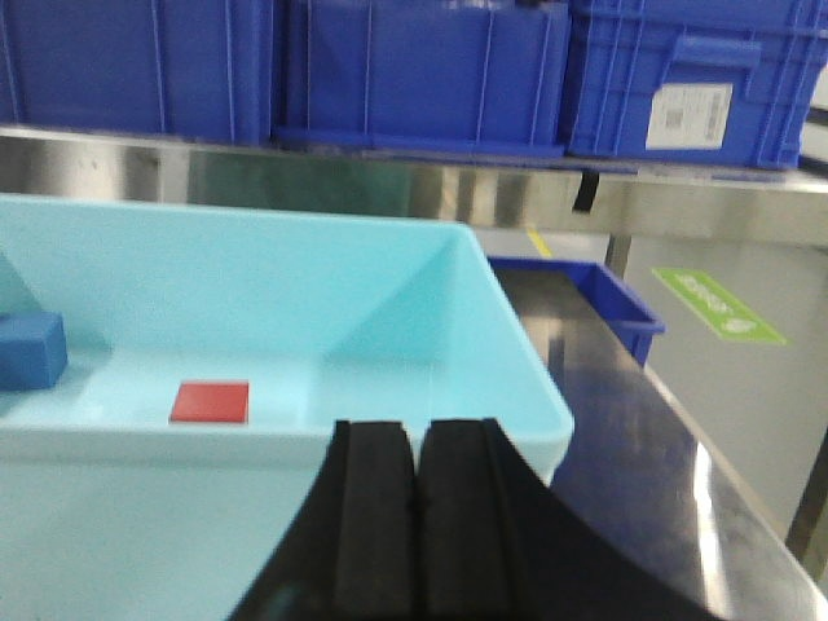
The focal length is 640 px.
1. how far do I still have to push forward to be even with the red cube
Report lengths in inches. Answer in JSON.
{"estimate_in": 7.3}
2. Give the lateral move that would center the gripper on the red cube. Report lengths in inches. Answer in JSON. Count right as positive.
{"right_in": -4.0}
3. To center the gripper on the cyan tub, go left or right? Answer in JSON.
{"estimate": "left"}
